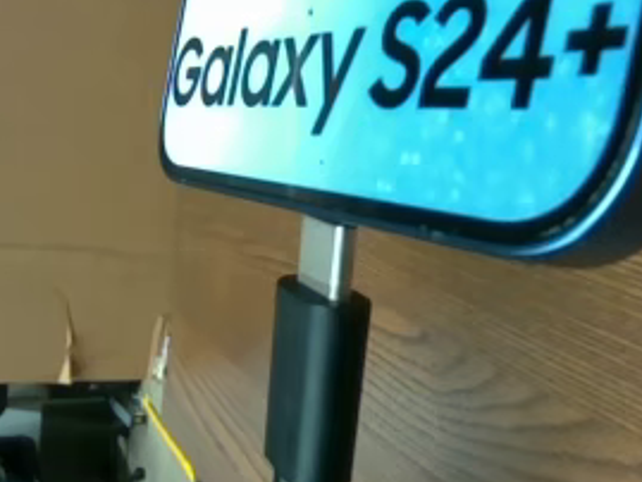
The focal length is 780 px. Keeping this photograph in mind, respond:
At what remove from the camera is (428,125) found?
0.07 metres

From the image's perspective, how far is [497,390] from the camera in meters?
0.41

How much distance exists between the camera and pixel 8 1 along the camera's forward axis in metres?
0.76

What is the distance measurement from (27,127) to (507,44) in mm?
790

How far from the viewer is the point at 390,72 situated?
0.07 meters

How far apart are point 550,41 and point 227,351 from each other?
2.268ft

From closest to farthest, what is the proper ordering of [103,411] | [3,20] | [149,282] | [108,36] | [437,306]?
[437,306], [3,20], [108,36], [149,282], [103,411]

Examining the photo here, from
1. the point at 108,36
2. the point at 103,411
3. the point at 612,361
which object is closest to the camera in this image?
the point at 612,361

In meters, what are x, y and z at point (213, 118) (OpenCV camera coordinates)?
(-0.014, -0.015, 0.099)

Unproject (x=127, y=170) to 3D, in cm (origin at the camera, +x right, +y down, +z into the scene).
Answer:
(-20.9, -7.6, 84.3)

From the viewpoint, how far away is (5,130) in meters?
0.77

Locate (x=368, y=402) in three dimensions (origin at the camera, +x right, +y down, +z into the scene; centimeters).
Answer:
(3.2, 10.9, 51.7)

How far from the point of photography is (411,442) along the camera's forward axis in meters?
0.47

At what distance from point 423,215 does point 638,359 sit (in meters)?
0.30

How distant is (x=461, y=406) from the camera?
43.4cm

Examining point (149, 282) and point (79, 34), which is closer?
point (79, 34)

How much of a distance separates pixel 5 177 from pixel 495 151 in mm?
794

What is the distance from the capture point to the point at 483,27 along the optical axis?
0.07 metres

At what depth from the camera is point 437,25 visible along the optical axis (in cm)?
7.1

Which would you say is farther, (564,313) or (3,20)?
(3,20)

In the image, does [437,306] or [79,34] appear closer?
[437,306]

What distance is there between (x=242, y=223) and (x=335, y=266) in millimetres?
643

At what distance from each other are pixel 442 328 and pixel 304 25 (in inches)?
15.01
